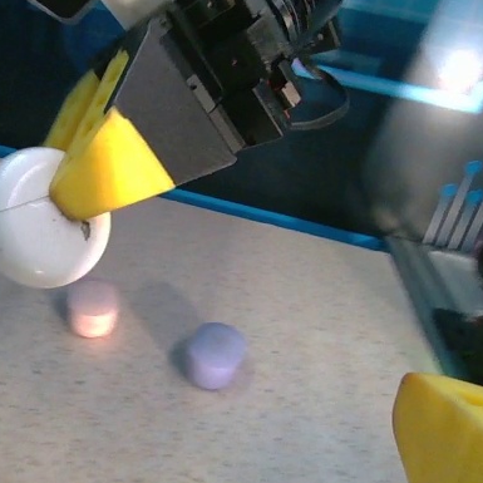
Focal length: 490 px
To group a napkin with the earbud at <93, 307>, which side of the photo, right or left, should it be placed on? left
Pulling the charging case at <33, 238> toward the side edge of the photo it's closest to: left or right? left
Gust hitting the charging case at <33, 238> on its outward-facing side: would it move right or left in the photo? right
